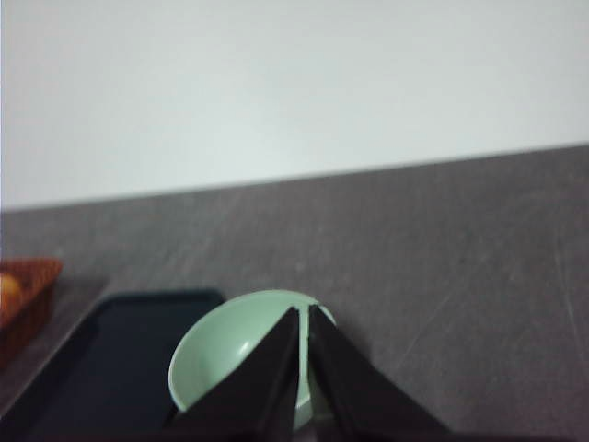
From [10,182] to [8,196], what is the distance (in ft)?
0.12

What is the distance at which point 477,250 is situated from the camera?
1.575ft

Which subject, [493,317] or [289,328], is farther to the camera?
[493,317]

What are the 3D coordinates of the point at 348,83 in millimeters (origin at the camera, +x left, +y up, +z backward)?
(-74, 219, -669)

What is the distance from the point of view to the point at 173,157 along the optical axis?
0.77 meters

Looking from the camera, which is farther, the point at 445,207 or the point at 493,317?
the point at 445,207

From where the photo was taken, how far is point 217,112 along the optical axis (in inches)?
28.36

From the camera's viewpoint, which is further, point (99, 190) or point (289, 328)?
point (99, 190)

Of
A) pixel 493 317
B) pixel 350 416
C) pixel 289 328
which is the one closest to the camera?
pixel 350 416

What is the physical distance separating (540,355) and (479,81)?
0.45m

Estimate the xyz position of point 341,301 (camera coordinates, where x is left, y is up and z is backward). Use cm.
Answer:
(-4.2, -8.7, -44.4)

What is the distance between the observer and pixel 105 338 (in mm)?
455

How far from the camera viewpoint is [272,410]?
0.242 feet

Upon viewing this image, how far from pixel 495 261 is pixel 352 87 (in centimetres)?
36.0

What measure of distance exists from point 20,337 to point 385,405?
509 millimetres

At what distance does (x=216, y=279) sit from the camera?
521 millimetres

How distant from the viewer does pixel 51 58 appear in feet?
2.33

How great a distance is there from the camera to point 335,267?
0.50m

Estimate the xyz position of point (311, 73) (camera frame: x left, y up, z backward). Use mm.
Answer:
(-15, 235, -667)

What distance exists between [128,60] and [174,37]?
0.304 feet

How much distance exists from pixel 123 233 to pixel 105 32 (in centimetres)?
32.6

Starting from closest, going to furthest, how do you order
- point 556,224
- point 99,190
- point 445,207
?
point 556,224, point 445,207, point 99,190

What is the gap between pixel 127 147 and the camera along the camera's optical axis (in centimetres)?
77.7
